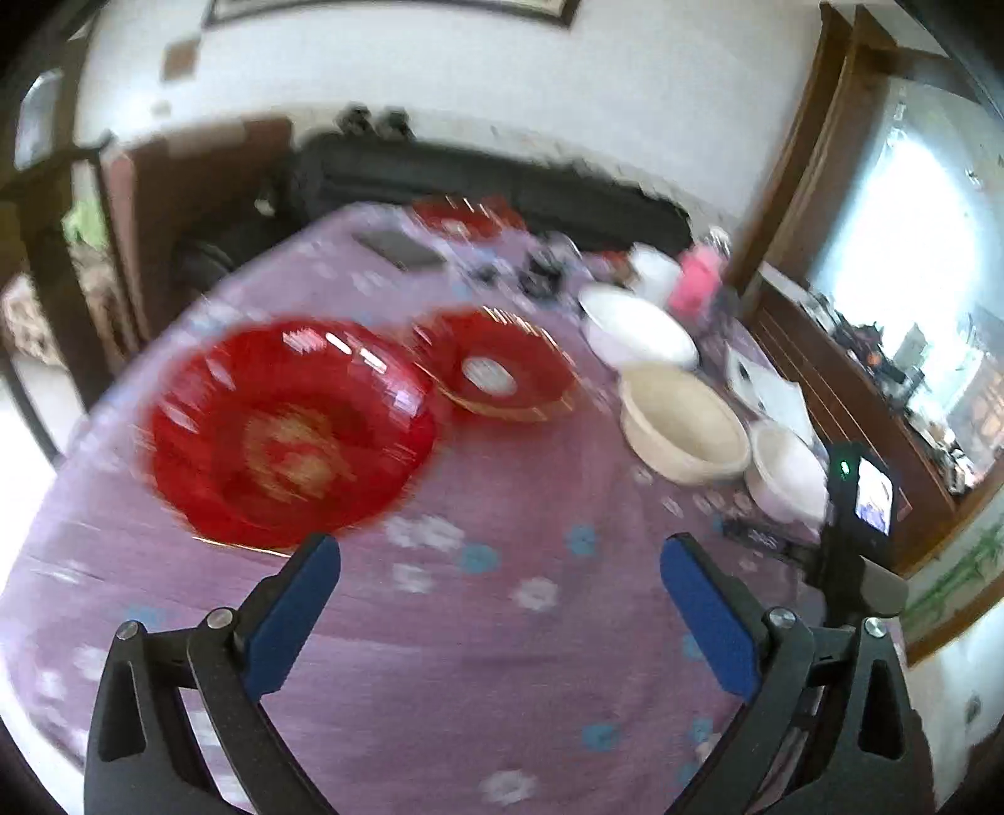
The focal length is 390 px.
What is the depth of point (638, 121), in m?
1.277
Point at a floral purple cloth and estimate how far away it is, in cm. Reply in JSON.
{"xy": [500, 649], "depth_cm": 18.8}
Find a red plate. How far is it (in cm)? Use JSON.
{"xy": [500, 366], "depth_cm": 38.1}
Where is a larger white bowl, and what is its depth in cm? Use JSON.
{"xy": [625, 315], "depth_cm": 46.7}
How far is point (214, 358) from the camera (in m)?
0.234
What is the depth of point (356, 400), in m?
0.279
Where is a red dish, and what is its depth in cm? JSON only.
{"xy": [447, 216], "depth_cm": 67.2}
